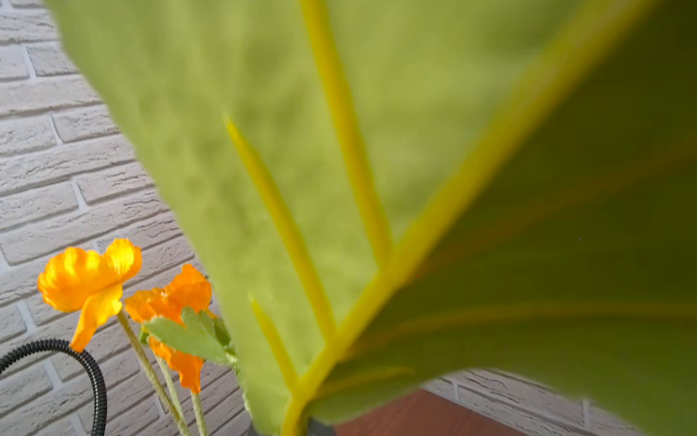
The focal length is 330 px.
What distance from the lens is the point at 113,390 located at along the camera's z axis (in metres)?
0.488

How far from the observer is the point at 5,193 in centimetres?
39.8

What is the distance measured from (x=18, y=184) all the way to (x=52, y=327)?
0.208m

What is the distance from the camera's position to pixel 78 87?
466 mm

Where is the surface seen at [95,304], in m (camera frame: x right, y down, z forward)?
(-0.121, 0.039, 0.138)

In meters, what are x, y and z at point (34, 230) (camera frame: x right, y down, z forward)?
(-0.470, 0.017, 0.420)

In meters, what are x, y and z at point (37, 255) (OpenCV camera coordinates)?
(-0.469, 0.053, 0.422)

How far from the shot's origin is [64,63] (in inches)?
17.87

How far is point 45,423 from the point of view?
16.68 inches

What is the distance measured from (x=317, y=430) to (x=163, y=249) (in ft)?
1.920

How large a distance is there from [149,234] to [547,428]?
2.314 ft

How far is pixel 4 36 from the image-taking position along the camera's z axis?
403mm

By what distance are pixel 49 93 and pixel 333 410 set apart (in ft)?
2.015

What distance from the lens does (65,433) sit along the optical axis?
44.1 centimetres

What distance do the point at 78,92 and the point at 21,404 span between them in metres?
0.454

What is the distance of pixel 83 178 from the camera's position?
0.468 metres

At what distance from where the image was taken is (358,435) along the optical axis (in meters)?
0.562
